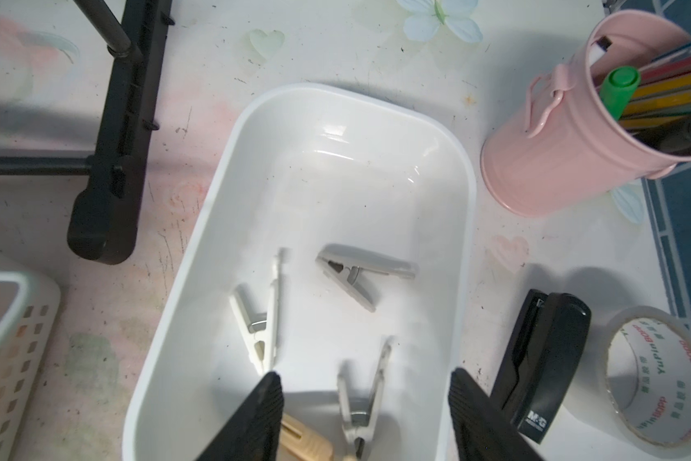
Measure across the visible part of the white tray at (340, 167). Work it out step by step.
Real size ≈ 16.4 cm
Edges: (179, 267), (464, 301)
Size in the image = √((464 - 179)² + (301 - 267)²) = 287 px
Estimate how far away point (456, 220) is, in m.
0.190
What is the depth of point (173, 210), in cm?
22.4
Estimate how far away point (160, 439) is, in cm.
14.7
